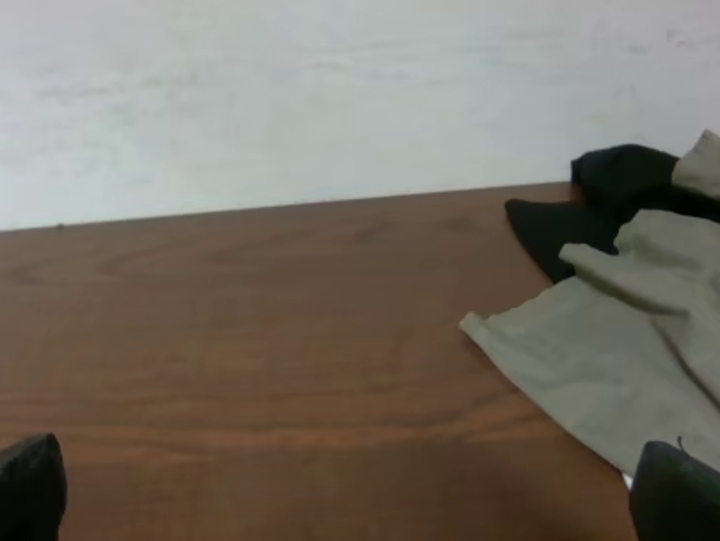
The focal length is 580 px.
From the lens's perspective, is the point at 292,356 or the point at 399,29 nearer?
the point at 292,356

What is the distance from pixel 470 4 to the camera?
522 mm

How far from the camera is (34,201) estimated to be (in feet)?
2.000

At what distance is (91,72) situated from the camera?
1.783 feet

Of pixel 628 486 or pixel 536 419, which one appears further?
pixel 536 419

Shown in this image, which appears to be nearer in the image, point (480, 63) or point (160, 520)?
point (160, 520)

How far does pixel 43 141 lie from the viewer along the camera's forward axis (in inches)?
22.69

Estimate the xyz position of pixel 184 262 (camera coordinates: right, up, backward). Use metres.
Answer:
(-0.162, 0.007, -0.528)

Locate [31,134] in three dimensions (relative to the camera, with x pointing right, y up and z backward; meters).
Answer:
(-0.332, 0.138, -0.573)

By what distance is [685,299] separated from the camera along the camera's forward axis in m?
0.345

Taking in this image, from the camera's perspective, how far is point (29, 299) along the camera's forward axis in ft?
1.615

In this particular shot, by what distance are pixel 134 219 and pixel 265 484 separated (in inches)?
16.10

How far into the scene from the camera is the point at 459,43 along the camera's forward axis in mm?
538

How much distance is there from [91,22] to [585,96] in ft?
1.550

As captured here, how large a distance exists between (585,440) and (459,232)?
258mm

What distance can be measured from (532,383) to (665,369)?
74 mm

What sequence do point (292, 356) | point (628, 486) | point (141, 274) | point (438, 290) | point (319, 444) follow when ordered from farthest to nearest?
point (141, 274), point (438, 290), point (292, 356), point (319, 444), point (628, 486)

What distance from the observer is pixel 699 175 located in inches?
18.06

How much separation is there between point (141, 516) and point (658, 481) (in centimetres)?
27.4

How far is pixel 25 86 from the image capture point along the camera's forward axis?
0.549m

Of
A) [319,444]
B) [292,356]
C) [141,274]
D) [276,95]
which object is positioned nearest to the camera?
[319,444]

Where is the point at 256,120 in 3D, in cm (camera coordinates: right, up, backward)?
(-10.2, 14.9, -57.0)

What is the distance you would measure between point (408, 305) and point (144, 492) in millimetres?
222
